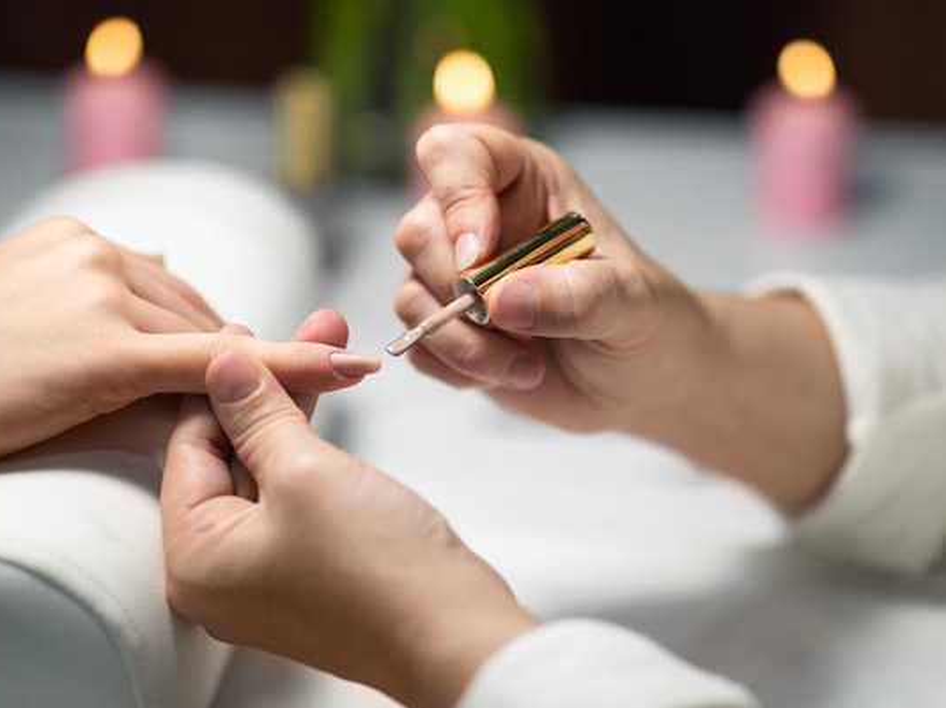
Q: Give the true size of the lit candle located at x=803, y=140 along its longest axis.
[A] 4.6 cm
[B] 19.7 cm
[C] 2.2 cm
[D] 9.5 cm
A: [D]
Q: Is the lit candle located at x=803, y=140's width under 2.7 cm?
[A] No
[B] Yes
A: [A]
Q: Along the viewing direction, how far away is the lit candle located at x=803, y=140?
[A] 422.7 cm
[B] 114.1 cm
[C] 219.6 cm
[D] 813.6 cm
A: [B]
